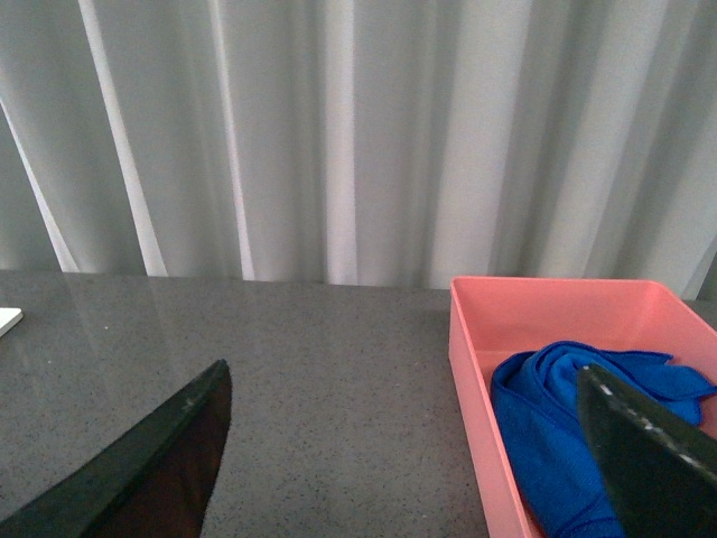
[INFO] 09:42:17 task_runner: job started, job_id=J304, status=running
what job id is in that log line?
The job ID is J304.
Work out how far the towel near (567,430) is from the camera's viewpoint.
Looks like 36.2 cm.
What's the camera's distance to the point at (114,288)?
Its depth is about 69.1 cm.
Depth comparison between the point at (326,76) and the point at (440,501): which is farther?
The farther one is the point at (326,76).
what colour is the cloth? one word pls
Blue
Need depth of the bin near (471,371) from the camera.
38.8 cm from the camera.
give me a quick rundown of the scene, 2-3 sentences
A pink open-top bin sits on the right of a dark grey speckled surface, with a crumpled blue cloth inside it. Light grey curtains hang across the background, and the edge of a white object shows at the far left. Two dark, blurry gripper fingers poke in from the lower left and lower right.
